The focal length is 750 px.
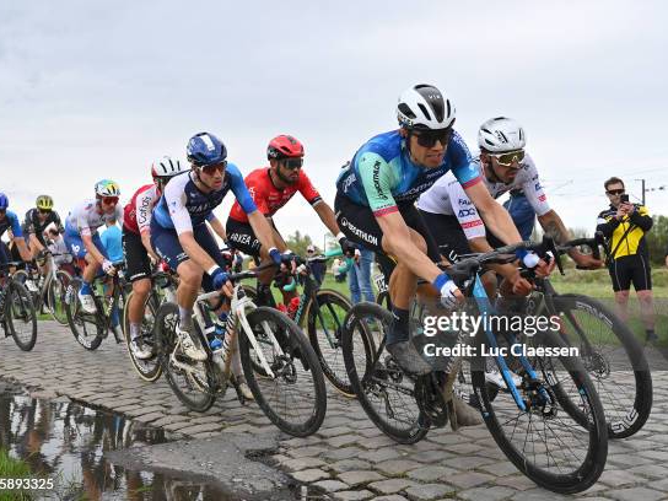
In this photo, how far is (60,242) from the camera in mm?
14216

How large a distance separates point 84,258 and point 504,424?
9.71 meters

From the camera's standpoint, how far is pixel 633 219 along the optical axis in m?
9.82

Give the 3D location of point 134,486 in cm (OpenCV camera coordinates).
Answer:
(-121, 143, 455)

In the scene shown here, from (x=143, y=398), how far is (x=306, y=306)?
6.14 ft

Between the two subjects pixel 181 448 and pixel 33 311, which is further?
pixel 33 311

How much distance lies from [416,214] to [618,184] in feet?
16.9

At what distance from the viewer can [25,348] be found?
36.4 feet

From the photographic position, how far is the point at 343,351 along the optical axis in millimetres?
5742

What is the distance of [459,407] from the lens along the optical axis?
16.1ft

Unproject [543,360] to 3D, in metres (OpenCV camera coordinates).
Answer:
(1.17, 0.61, 4.17)

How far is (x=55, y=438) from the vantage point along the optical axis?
5.79 metres

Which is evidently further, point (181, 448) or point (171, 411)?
point (171, 411)

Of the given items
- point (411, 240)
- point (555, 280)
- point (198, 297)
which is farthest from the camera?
point (555, 280)

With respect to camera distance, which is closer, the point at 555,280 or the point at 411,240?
the point at 411,240

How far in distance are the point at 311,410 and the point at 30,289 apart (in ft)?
30.5

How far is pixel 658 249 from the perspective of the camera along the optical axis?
127 feet

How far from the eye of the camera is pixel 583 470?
3948 millimetres

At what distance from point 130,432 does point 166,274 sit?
1935 mm

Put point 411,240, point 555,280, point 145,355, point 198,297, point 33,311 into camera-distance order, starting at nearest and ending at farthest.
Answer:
point 411,240 < point 198,297 < point 145,355 < point 33,311 < point 555,280

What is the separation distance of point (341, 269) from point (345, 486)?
25.3 ft

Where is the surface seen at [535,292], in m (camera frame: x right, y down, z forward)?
(1.24, 0.26, 4.59)

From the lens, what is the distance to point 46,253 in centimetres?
1300
